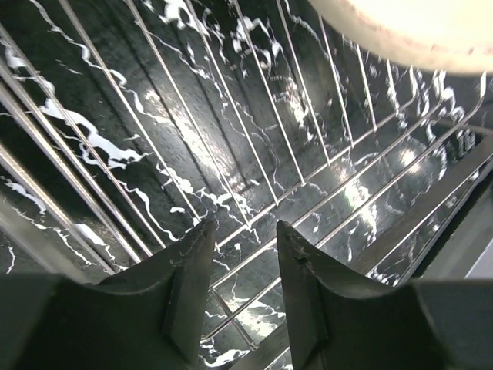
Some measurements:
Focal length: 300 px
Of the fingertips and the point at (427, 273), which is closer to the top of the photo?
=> the fingertips
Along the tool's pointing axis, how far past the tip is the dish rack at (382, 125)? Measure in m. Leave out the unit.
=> 0.175
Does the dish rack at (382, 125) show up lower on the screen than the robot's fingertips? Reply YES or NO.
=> NO
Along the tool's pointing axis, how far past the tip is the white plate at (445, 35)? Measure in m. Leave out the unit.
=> 0.045
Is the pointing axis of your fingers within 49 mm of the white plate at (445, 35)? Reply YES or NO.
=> NO
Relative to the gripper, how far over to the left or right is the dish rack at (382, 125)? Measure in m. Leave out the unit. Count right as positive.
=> 0.144
